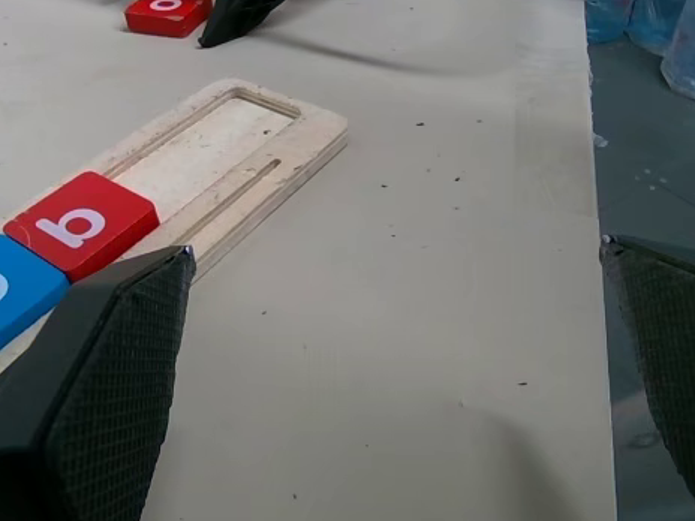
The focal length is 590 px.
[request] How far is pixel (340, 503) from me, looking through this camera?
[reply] ~12.3 centimetres.
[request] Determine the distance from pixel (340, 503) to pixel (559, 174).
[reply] ~13.0 centimetres.
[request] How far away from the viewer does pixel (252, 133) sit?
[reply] ~21.0 centimetres.
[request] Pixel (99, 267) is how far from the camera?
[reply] ~16.1 centimetres.
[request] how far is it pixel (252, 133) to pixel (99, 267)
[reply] ~7.6 centimetres.
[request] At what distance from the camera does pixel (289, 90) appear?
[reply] ~23.4 centimetres.
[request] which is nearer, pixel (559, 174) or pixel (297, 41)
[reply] Pixel (559, 174).
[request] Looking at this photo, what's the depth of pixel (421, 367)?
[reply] ~14.5 centimetres.
